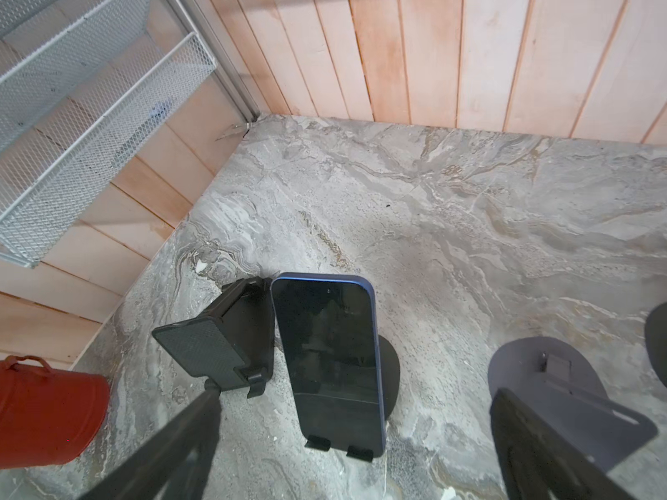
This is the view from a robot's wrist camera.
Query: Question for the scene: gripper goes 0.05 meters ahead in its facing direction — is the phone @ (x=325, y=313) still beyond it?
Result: Yes.
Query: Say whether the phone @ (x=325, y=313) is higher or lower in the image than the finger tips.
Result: Higher.
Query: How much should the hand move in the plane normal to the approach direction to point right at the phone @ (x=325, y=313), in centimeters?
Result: 2.3 centimeters to the left, then 3.4 centimeters down.
